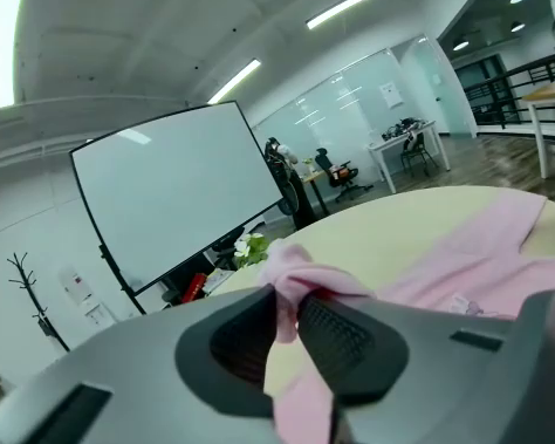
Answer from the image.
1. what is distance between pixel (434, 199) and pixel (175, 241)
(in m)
1.181
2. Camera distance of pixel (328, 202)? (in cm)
369.3
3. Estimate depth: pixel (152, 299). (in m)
2.321
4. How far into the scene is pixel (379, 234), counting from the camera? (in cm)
44.3
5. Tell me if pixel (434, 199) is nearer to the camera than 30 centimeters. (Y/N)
N.
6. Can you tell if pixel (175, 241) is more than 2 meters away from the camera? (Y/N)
N.
